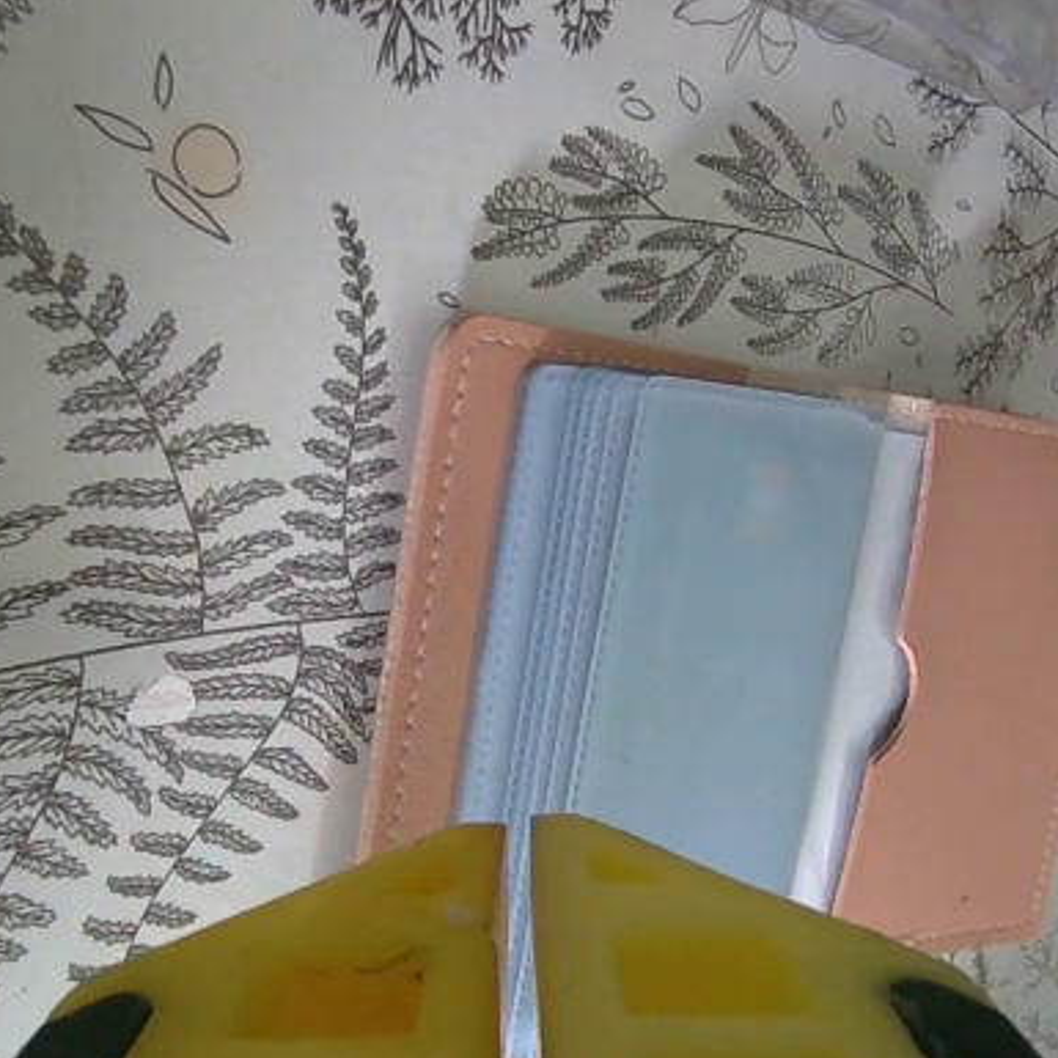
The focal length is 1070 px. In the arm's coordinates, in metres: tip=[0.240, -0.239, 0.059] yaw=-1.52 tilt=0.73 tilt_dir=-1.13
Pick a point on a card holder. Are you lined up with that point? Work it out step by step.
Card holder: at (757, 616)
Spot straight below the gripper: (282, 717)
Error right in the picture ≈ 0.067 m
Error up in the picture ≈ 0.002 m
Picture right, in the arm's axes = (cos(yaw), sin(yaw)) = (cos(-1.52), sin(-1.52)) = (0.051, -0.999)
Picture up, in the arm's axes = (-sin(yaw), cos(yaw)) = (0.999, 0.051)
Move = error right × picture right + error up × picture up = 0.067 × (0.051, -0.999) + 0.002 × (0.999, 0.051) = (0.005, -0.067) m
Goal = tip + move = (0.240, -0.239) + (0.005, -0.067) = (0.245, -0.306) m
Length of the move = √(0.005² + (-0.067)²) = 0.067 m
Lined up (within 0.02 m)? 0.067 ≥ 0.02, so no
